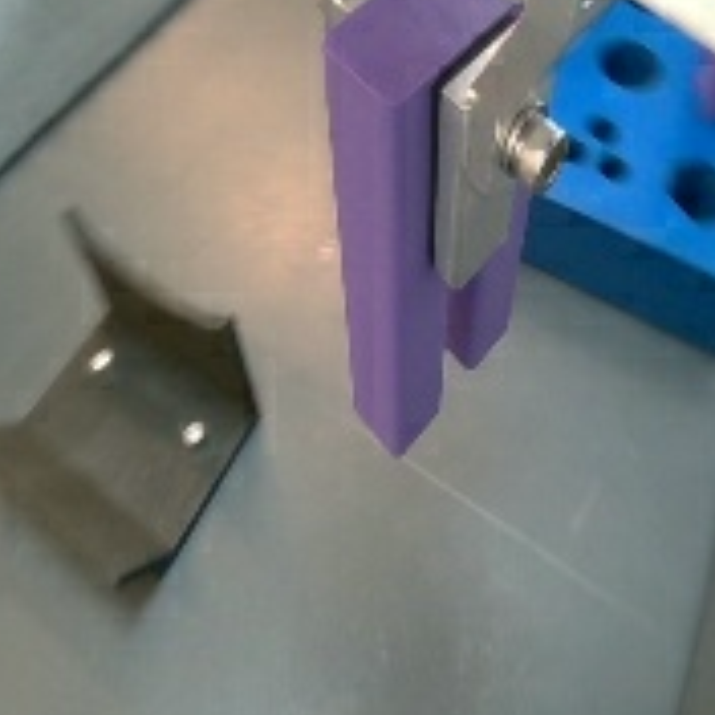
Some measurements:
Are the camera and pixel (x=591, y=290) separated by more than 20 cm?
1: Yes
2: No
Answer: 1
Are the camera and pixel (x=278, y=58) separated by more than 40 cm?
1: No
2: Yes
Answer: 2
Are the camera and pixel (x=278, y=160) separated by more than 19 cm?
1: No
2: Yes
Answer: 2
Are the camera and pixel (x=591, y=668) separated by more than 70 cm?
1: No
2: Yes
Answer: 1
